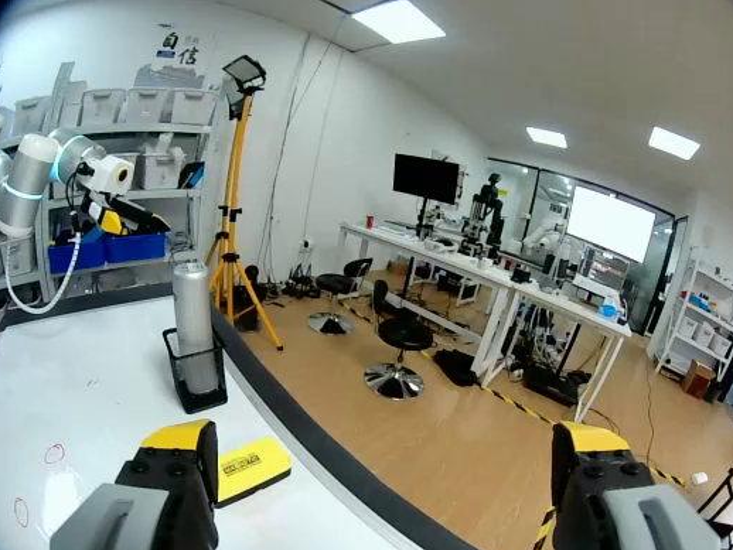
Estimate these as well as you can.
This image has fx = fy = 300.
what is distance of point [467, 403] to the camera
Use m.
1.633 m from the camera.
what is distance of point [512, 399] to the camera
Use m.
1.702 m from the camera.
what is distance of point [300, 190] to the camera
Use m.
2.820 m from the camera.
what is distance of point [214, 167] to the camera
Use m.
2.115 m from the camera.
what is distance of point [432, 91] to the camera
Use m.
3.434 m from the camera.
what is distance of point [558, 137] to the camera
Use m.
3.447 m from the camera.
